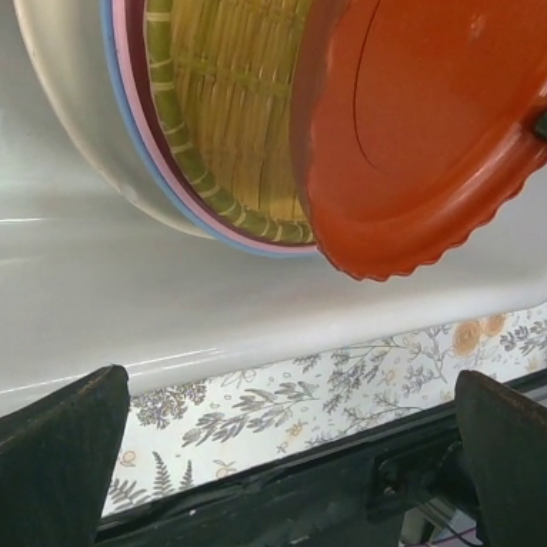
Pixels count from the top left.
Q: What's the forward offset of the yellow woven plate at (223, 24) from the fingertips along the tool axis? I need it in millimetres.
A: The yellow woven plate at (223, 24): 123 mm.
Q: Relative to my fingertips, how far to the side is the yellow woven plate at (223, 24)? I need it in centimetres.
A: Around 2.5 cm to the left.
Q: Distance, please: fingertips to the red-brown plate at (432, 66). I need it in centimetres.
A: Roughly 11.3 cm.
